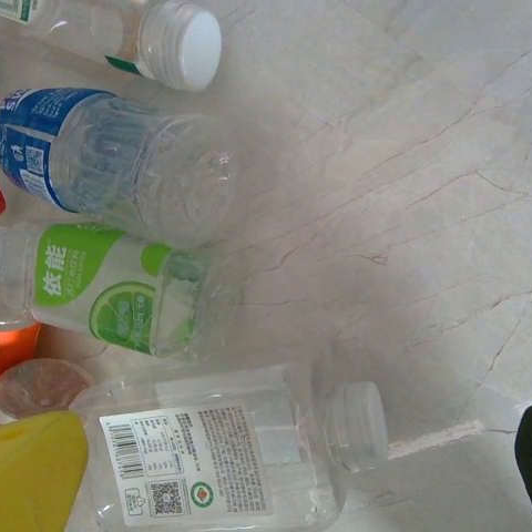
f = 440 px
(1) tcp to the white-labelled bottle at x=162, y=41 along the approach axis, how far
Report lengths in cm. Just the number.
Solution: 16.6
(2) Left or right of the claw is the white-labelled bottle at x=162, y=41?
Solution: left
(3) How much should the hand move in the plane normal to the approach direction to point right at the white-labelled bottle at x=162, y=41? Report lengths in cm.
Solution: left 6.5, up 7.8
